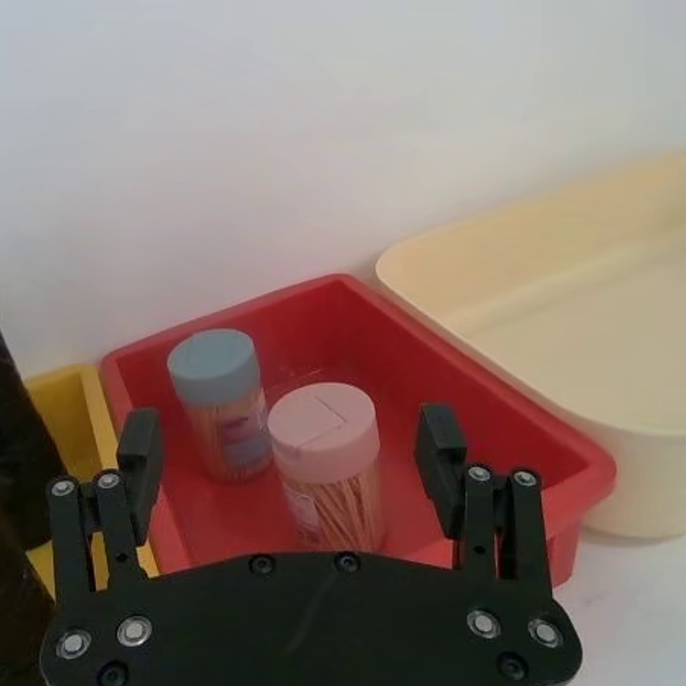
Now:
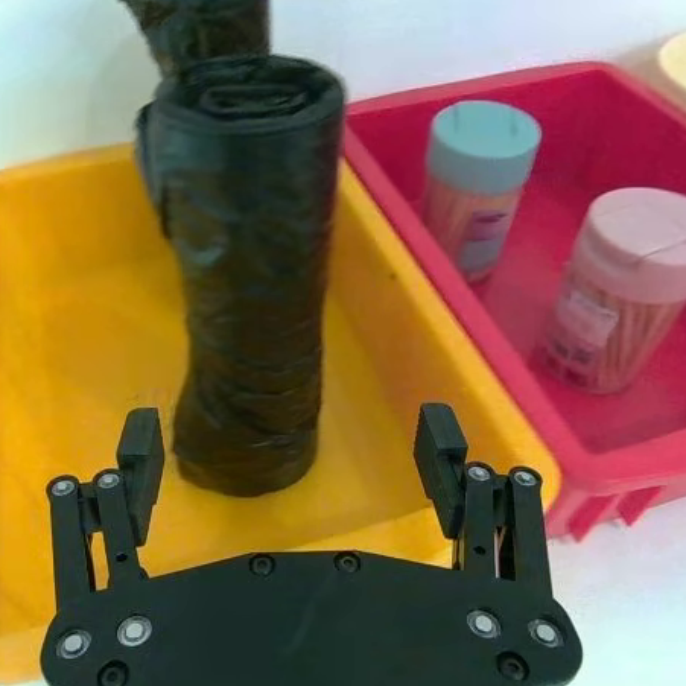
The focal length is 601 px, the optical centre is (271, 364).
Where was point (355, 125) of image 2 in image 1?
[128, 363]
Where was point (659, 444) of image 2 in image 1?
hidden
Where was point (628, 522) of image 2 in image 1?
out of view
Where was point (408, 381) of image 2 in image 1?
hidden
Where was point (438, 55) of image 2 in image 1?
[192, 296]
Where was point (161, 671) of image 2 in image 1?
on the gripper
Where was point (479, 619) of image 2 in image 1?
on the gripper
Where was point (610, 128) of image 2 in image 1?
[357, 323]
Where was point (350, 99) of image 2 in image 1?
[125, 342]
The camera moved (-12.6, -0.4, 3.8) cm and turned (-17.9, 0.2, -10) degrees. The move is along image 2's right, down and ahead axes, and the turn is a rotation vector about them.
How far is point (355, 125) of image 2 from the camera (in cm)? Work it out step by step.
Same point in image 1: (128, 363)
Lens distortion: small
Corrected for the turn = (128, 363) rotated by (17.9, -0.2, 10) degrees = (137, 142)
Parallax in x = 137 - 355 = -218 px
Pixels from centre = 137 - 271 = -134 px
Depth = (focal length * move right - pixels from centre * move ahead) / parallax = (601 * (-12.6) - (-134) * 3.8) / (-218) = (-7572.6 - (-509.2)) / (-218) = -7063.4 / (-218) = 32.4 cm
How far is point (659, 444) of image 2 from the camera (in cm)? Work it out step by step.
Same point in image 1: hidden, so can't triangulate
Estimated depth: about 18.5 cm
